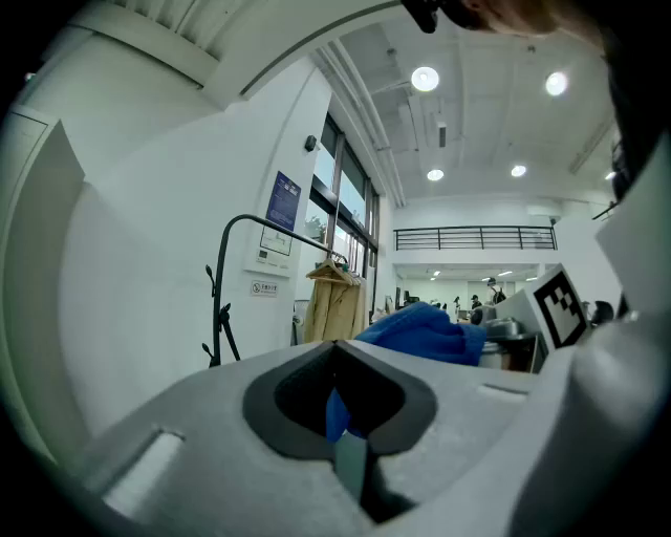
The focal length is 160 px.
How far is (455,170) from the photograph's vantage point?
3.895 metres

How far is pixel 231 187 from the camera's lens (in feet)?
2.818

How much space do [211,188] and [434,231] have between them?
5.926 meters

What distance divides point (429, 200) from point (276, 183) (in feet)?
19.473

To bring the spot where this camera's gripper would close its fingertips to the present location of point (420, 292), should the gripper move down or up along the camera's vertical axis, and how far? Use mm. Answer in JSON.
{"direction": "down", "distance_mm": 1057}

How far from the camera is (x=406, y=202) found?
5.573m

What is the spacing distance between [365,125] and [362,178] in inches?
56.06

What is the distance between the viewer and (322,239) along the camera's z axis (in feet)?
7.993

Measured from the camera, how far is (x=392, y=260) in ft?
16.952

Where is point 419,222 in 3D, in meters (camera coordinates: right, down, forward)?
(2.982, -1.570, 5.142)

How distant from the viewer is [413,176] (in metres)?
4.698

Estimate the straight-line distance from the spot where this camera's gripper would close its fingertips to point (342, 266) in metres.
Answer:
1.003

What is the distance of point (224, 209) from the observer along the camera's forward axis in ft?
2.772

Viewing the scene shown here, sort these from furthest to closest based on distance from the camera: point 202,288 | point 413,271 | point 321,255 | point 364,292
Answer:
point 413,271
point 321,255
point 364,292
point 202,288

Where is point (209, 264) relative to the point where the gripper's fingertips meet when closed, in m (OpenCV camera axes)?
(-0.754, -0.065, 0.675)

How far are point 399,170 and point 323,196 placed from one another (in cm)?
399.4

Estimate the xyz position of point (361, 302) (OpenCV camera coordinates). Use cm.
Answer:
(17.7, 25.2, 108.9)

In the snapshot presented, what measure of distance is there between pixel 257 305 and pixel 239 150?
113.3 centimetres

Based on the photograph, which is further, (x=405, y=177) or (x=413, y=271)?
(x=413, y=271)

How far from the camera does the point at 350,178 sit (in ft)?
11.109

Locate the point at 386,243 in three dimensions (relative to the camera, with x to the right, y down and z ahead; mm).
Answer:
(1549, -712, 4722)

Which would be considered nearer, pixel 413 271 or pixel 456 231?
pixel 456 231

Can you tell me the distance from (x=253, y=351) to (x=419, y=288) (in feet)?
22.781

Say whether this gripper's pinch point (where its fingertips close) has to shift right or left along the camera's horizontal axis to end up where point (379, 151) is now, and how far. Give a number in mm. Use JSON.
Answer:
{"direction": "right", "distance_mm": 1092}

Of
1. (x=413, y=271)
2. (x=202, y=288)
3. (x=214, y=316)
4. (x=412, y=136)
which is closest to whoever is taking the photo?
(x=214, y=316)

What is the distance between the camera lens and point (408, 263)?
499.6 cm

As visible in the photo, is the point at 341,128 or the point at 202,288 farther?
the point at 341,128
